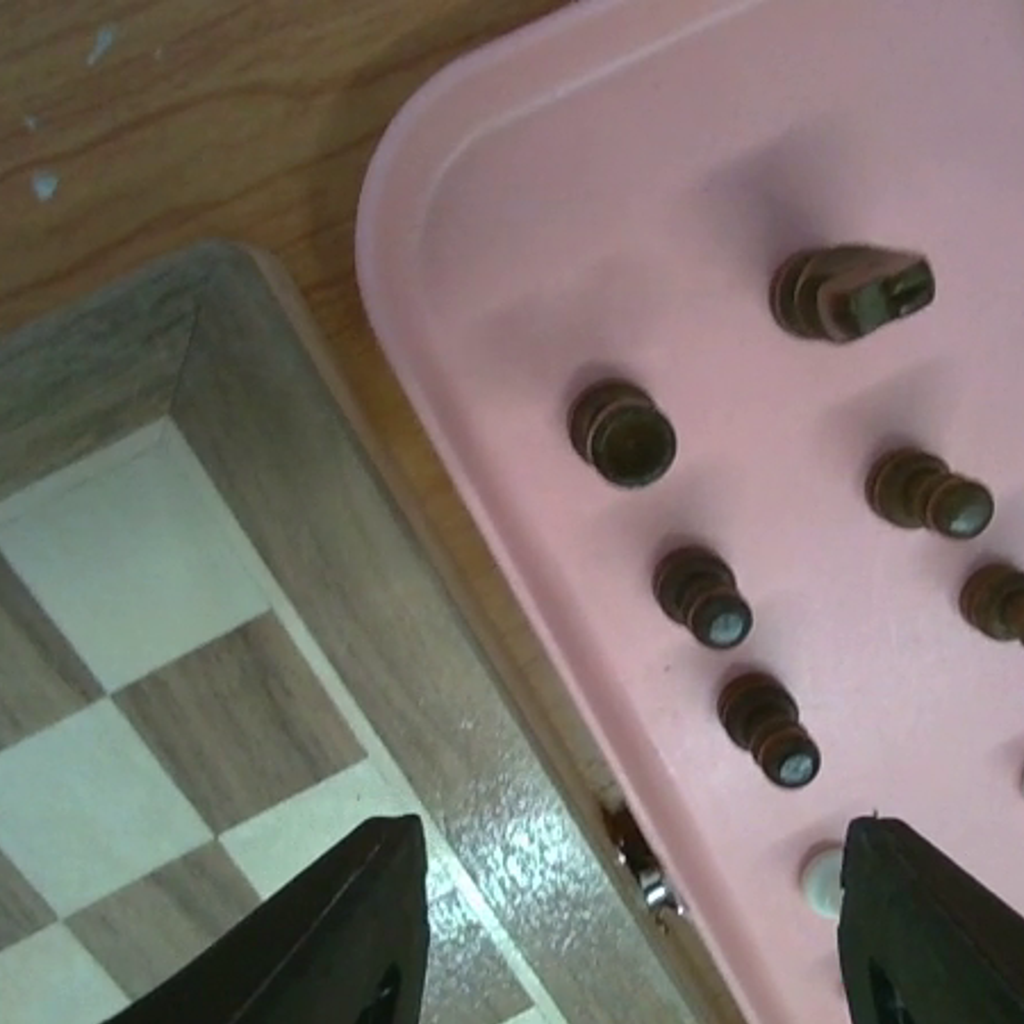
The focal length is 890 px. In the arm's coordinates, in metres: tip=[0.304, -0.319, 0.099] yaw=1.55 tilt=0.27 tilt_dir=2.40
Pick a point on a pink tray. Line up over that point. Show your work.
Pink tray: pixel (585, 203)
Going straight down, the gripper lands at: (568, 650)
Error right in the image ~ 0.006 m
Error up in the image ~ 0.079 m
Image right, in the arm's axes = (cos(yaw), sin(yaw)) = (cos(1.55), sin(1.55)) = (0.021, 1.000)
Image up, in the arm's axes = (-sin(yaw), cos(yaw)) = (-1.000, 0.021)
Move = error right * image right + error up * image up = 0.006 * (0.021, 1.000) + 0.079 * (-1.000, 0.021) = (-0.079, 0.008) m
New position = tip + move = (0.304, -0.319) + (-0.079, 0.008) = (0.225, -0.311) m
Length of the move = sqrt((-0.079)**2 + 0.008**2) = 0.079 m
Lined up already (within 0.02 m)? 0.079 >= 0.02, so no
